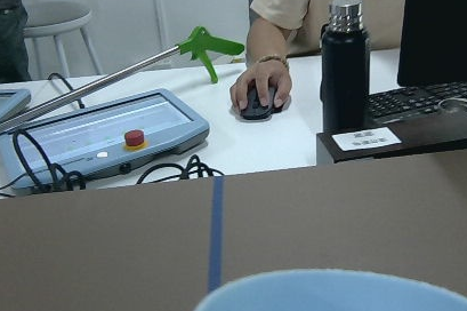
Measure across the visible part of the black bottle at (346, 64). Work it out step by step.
Real span ≈ 6.4 cm
Edges: (322, 64), (368, 64)
Span in pixels = 368 − 322 = 46 px
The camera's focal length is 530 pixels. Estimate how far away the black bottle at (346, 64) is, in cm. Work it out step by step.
Depth = focal length × real span ÷ span in pixels = 530 × 6.4 ÷ 46 = 73.7 cm
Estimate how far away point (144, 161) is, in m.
0.79
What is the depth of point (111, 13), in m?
2.22
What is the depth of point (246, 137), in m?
0.87
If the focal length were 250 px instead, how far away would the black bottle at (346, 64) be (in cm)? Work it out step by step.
Depth = focal length × real span ÷ span in pixels = 250 × 6.4 ÷ 46 = 34.8 cm
